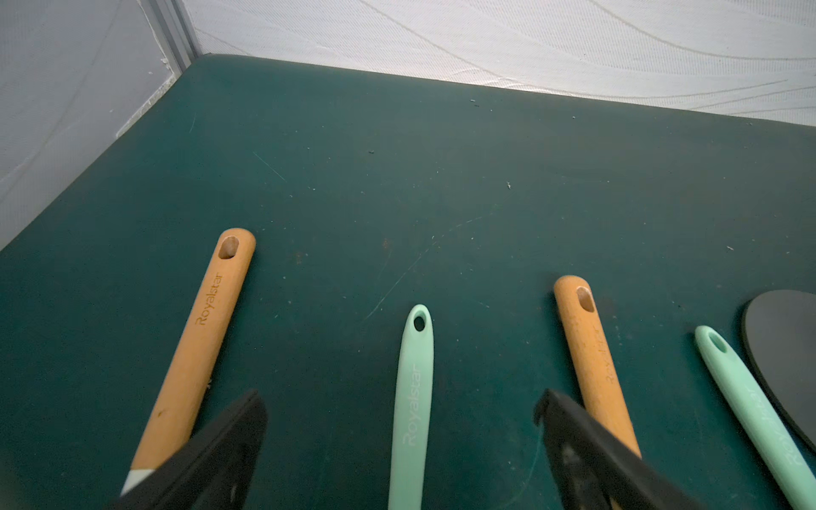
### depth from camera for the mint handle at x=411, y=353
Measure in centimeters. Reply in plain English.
The camera's distance to the mint handle comes out to 15.9 centimeters.

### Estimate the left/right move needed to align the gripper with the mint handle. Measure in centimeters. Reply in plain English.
Laterally, the mint handle lies away from the gripper tips by 0.4 centimeters right.

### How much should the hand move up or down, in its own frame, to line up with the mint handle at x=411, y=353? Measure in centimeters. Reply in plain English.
In the tool frame, the vertical correction needed to align with the mint handle at x=411, y=353 is 3.3 centimeters down.

